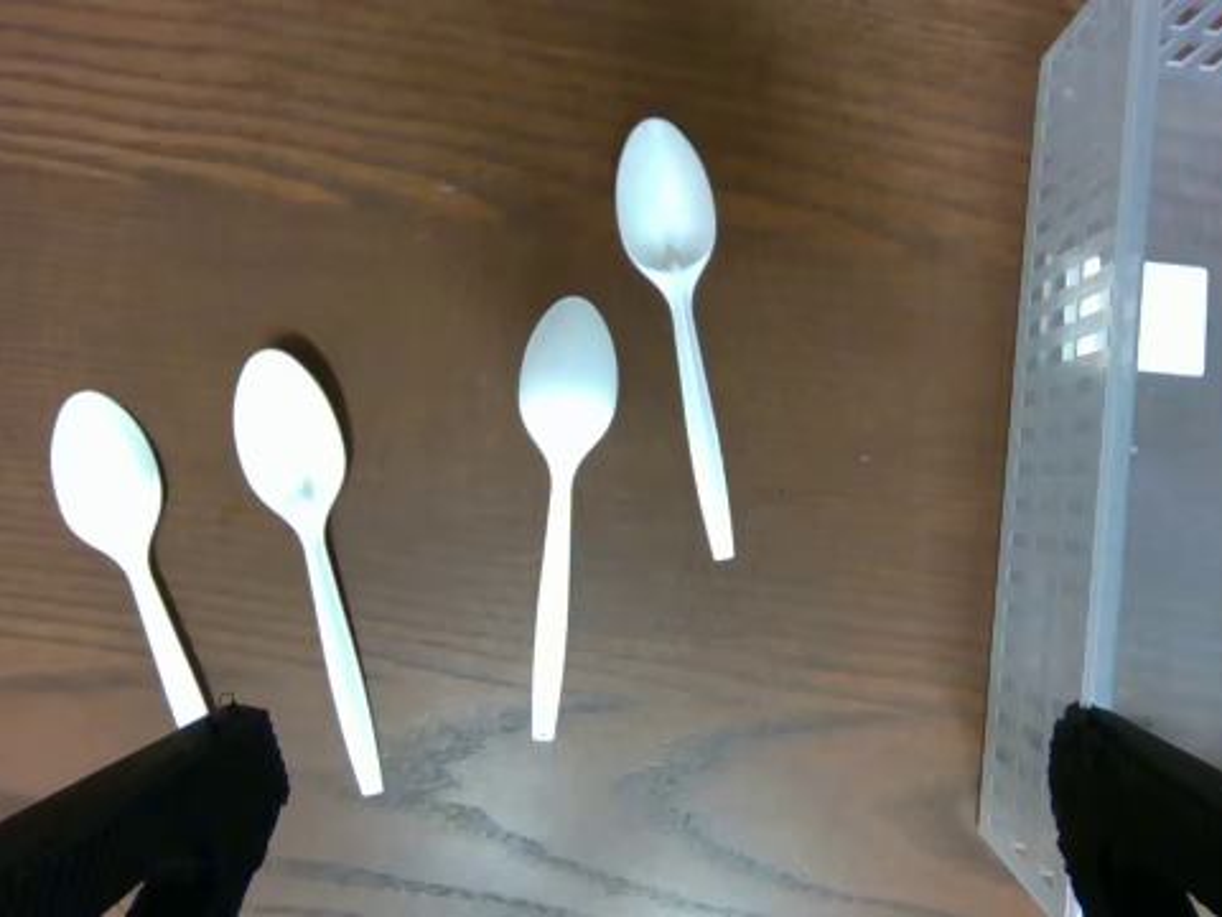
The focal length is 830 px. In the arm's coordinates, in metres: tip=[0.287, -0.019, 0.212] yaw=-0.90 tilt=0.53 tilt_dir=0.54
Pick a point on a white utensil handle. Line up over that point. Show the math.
White utensil handle: pixel (352, 704)
Spot straight below the gripper: (605, 585)
Offset right in the picture ≈ -0.094 m
Offset up in the picture ≈ -0.045 m
Picture right, in the arm's axes = (cos(yaw), sin(yaw)) = (cos(-0.90), sin(-0.90)) = (0.622, -0.783)
Picture up, in the arm's axes = (-sin(yaw), cos(yaw)) = (0.783, 0.622)
Move = offset right * picture right + offset up * picture up = -0.094 * (0.622, -0.783) + (-0.045) * (0.783, 0.622) = (-0.094, 0.046) m
New position = tip + move = (0.287, -0.019) + (-0.094, 0.046) = (0.193, 0.027) m
Distance to move = sqrt((-0.094)^2 + 0.046^2) = 0.105 m
Lined up before the move (within 0.02 m)? 0.105 >= 0.02, so no
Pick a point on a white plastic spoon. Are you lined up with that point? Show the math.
White plastic spoon: pixel (288, 436)
Spot straight below the gripper: (605, 585)
Offset right in the picture ≈ -0.118 m
Offset up in the picture ≈ 0.054 m
Picture right, in the arm's axes = (cos(yaw), sin(yaw)) = (cos(-0.90), sin(-0.90)) = (0.622, -0.783)
Picture up, in the arm's axes = (-sin(yaw), cos(yaw)) = (0.783, 0.622)
Move = offset right * picture right + offset up * picture up = -0.118 * (0.622, -0.783) + 0.054 * (0.783, 0.622) = (-0.031, 0.126) m
New position = tip + move = (0.287, -0.019) + (-0.031, 0.126) = (0.256, 0.107) m
Distance to move = sqrt((-0.031)^2 + 0.126^2) = 0.130 m
Lined up (within 0.02 m)? 0.130 >= 0.02, so no
